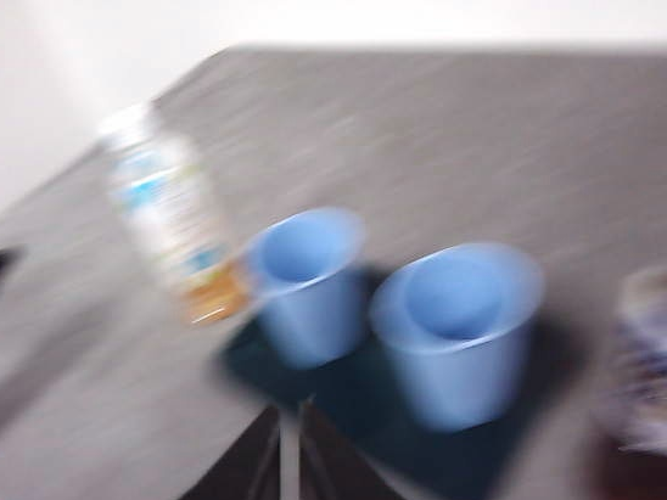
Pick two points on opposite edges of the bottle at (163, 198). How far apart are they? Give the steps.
True size ≈ 20.8 cm
Edge pixels: (127, 108), (213, 320)
Apparent size = sqrt((213 - 127)^2 + (320 - 108)^2) = 229 px
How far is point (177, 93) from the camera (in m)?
0.948
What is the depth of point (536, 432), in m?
0.378
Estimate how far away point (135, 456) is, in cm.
45.9
